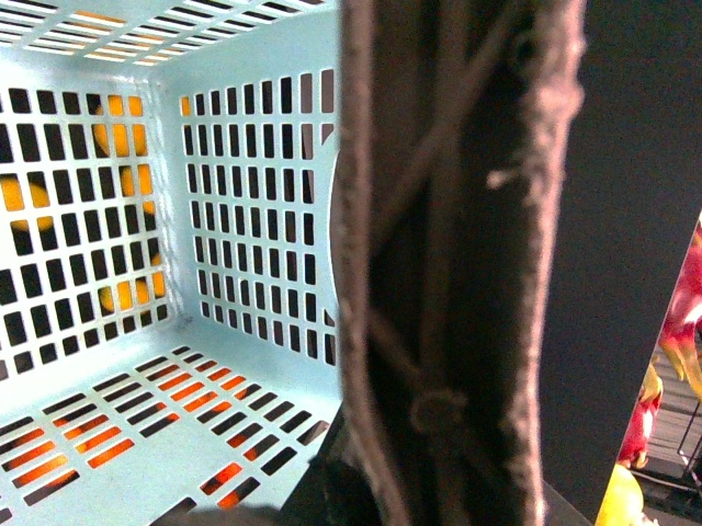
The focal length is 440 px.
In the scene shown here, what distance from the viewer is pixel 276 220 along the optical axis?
11.71 inches

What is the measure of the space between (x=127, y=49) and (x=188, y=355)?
0.211 meters

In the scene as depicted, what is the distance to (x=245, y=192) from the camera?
0.302 m

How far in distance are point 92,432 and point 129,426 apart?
0.021 m

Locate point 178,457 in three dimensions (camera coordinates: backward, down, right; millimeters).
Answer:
(-244, 106, -97)

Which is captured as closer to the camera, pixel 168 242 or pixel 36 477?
pixel 36 477

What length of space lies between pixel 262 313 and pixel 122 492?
140mm

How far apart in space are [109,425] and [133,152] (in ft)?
0.589

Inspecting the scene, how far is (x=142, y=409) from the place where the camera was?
278 mm

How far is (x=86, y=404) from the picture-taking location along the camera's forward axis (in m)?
0.280

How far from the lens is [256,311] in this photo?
0.326m

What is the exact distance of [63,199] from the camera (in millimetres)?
271

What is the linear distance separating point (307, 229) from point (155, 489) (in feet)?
0.561

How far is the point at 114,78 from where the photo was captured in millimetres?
280

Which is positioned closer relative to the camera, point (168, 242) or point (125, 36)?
point (125, 36)

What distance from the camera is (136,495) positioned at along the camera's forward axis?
22.1cm

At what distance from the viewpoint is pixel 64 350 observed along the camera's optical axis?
291 millimetres

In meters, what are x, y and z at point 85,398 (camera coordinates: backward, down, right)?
(-0.285, 0.085, -0.174)

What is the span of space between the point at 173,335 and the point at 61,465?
12.5cm

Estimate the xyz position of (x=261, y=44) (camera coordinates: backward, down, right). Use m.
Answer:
(-0.252, -0.130, -0.052)
